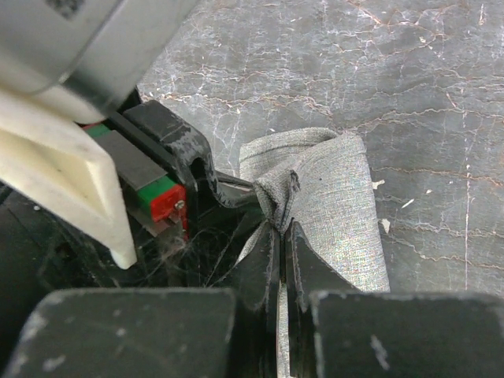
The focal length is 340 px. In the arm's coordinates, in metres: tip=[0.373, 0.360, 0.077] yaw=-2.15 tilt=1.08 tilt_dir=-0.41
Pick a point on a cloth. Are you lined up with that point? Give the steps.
Cloth: pixel (305, 165)
Where the gripper would land if it went straight down: (317, 234)
Error right in the image ≈ 0.005 m (measured parallel to the ground, though from here the point appears left of the landing spot)
Error up in the image ≈ 0.031 m
Image right, in the arm's axes = (cos(yaw), sin(yaw)) = (cos(-2.15), sin(-2.15)) = (-0.547, -0.837)
Image up, in the arm's axes = (-sin(yaw), cos(yaw)) = (0.837, -0.547)
Move = error right × image right + error up × image up = 0.005 × (-0.547, -0.837) + 0.031 × (0.837, -0.547) = (0.023, -0.021) m
Target = tip + move = (0.373, 0.360) + (0.023, -0.021) = (0.396, 0.339) m
Distance to move = √(0.023² + (-0.021)²) = 0.031 m
Lined up (within 0.02 m)? 0.031 ≥ 0.02, so no
